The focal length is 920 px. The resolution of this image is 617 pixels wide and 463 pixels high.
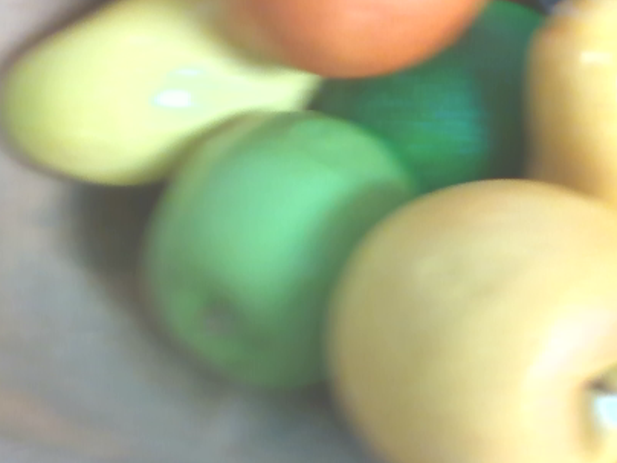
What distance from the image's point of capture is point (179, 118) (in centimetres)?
27.3

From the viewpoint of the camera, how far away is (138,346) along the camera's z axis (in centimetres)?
28.0

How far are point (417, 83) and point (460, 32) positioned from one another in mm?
20

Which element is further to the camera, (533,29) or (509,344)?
(533,29)

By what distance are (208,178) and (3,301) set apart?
2.88 inches

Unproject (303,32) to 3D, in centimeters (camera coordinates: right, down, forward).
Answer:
(-0.1, -4.9, 23.2)

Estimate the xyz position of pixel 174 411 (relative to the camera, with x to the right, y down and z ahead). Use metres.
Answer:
(-0.039, 0.052, 0.266)

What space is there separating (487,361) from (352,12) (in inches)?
3.53

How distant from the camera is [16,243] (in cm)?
28.2

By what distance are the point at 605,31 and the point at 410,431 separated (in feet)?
0.389

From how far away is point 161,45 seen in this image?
0.269 metres

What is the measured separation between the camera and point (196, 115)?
273mm

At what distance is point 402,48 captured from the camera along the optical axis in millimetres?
238

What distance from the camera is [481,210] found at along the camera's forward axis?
22.4 cm

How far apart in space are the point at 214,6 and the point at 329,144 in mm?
54

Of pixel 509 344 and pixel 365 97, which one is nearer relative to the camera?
pixel 509 344

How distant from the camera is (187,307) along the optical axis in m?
0.254

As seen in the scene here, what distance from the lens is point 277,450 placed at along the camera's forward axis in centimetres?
26.4

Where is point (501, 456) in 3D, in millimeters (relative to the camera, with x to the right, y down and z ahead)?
(42, 50, 204)

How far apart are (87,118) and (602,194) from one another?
14.6cm
